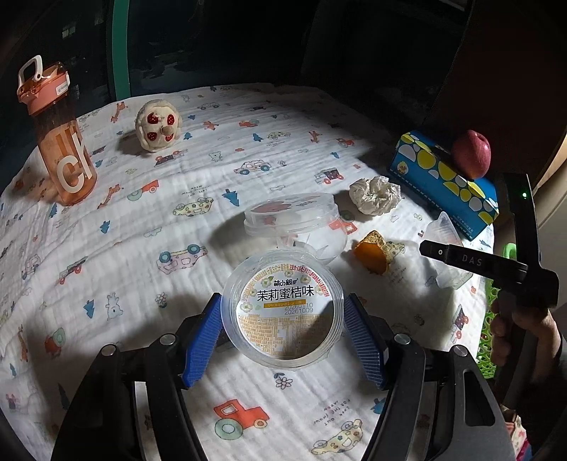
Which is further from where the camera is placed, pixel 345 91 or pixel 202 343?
pixel 345 91

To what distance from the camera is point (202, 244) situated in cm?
21.8

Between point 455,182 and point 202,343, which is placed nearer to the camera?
point 202,343

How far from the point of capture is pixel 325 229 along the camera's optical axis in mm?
259

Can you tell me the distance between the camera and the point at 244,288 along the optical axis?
0.121 meters

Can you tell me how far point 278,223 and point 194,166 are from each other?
19.2cm

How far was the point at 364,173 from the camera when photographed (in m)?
0.350

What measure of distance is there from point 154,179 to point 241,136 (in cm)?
17.7

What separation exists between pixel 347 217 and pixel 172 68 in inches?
20.86

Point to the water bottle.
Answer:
(59,142)

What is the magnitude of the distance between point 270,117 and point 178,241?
358mm

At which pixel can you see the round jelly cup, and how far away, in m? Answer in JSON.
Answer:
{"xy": [282, 309], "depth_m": 0.114}

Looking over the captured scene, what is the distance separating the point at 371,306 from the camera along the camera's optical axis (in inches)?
8.15

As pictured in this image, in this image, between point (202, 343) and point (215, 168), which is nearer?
point (202, 343)

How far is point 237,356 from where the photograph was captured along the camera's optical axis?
16.0 centimetres

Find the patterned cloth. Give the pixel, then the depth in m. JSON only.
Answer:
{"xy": [198, 177], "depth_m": 0.269}

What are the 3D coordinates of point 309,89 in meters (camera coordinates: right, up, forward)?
(0.089, 0.504, 0.595)

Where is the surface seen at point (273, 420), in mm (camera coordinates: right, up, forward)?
(-8, -143, 132)

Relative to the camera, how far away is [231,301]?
11.7 centimetres

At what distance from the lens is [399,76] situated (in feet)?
1.468
